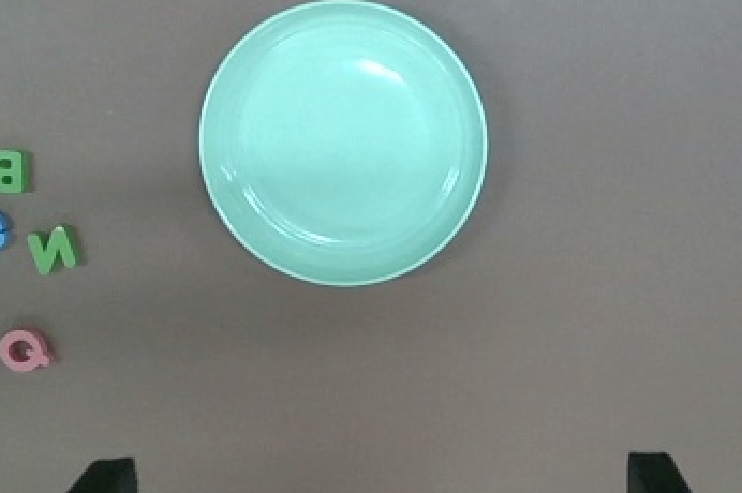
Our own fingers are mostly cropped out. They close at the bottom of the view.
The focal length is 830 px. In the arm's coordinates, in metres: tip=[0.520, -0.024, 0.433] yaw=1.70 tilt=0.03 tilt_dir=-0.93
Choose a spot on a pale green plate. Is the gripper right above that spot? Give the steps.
Pale green plate: at (342, 142)
Going straight down, the gripper lands at: (434, 171)
Gap right in the picture: about -0.066 m
Gap up in the picture: about 0.022 m
Picture right, in the arm's axes = (cos(yaw), sin(yaw)) = (cos(1.70), sin(1.70)) = (-0.129, 0.992)
Picture up, in the arm's axes = (-sin(yaw), cos(yaw)) = (-0.992, -0.129)
Move = gap right * picture right + gap up * picture up = -0.066 * (-0.129, 0.992) + 0.022 * (-0.992, -0.129) = (-0.013, -0.068) m
Target = tip + move = (0.520, -0.024) + (-0.013, -0.068) = (0.507, -0.092) m
Length of the move = sqrt((-0.013)^2 + (-0.068)^2) = 0.069 m
Lined up (within 0.02 m)? 0.069 >= 0.02, so no
